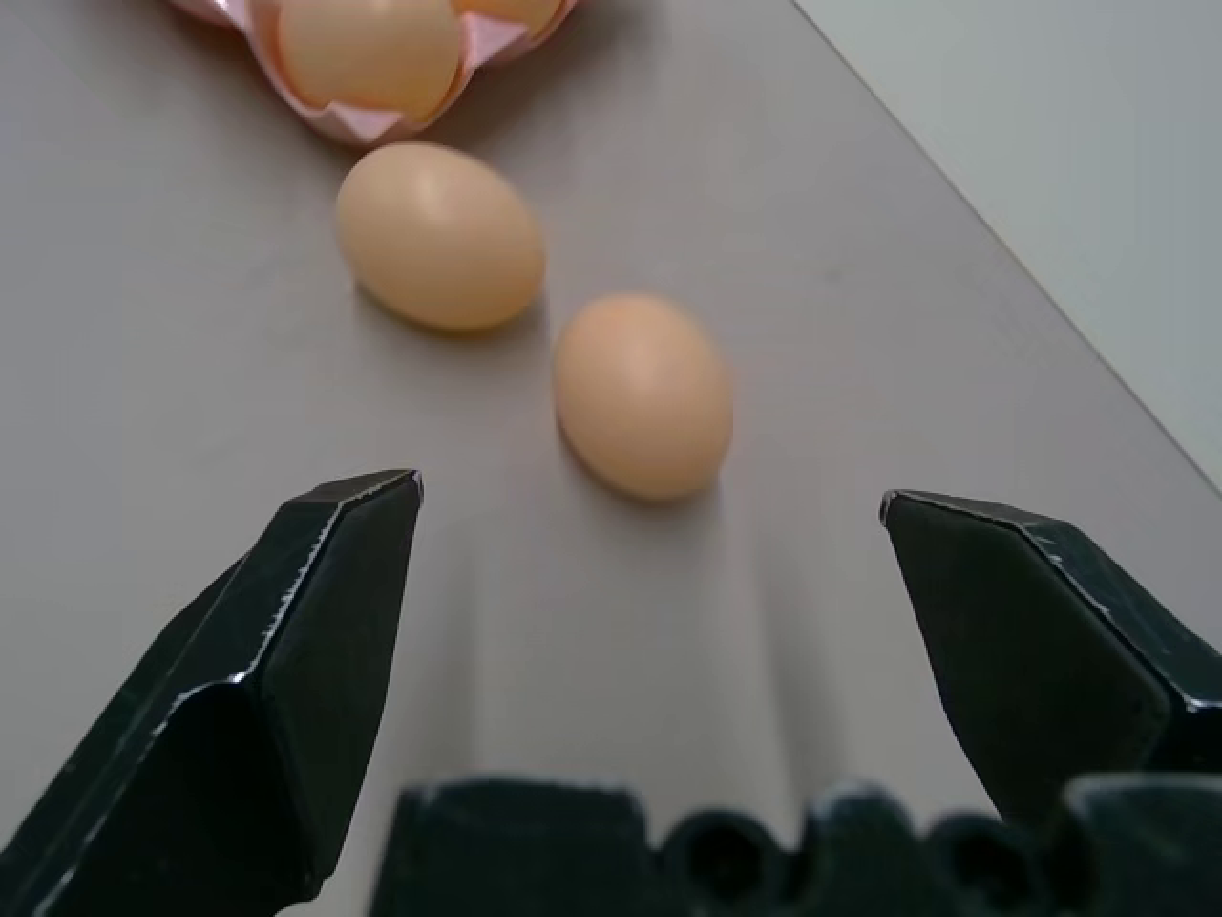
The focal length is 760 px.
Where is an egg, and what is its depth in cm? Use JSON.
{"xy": [642, 386], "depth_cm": 15.3}
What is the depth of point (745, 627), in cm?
17.2
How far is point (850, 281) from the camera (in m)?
0.236
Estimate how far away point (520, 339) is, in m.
0.182
